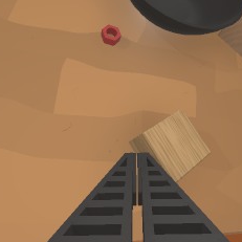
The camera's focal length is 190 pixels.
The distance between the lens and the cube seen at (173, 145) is 12.2 cm.
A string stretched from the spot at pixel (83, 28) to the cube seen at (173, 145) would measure 13.3 cm.
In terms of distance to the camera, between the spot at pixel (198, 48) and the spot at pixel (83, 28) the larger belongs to the spot at pixel (198, 48).
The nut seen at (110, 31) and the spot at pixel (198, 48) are 10.1 cm apart.
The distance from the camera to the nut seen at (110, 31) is 17.4 cm.
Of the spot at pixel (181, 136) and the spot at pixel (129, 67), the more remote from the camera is the spot at pixel (129, 67).
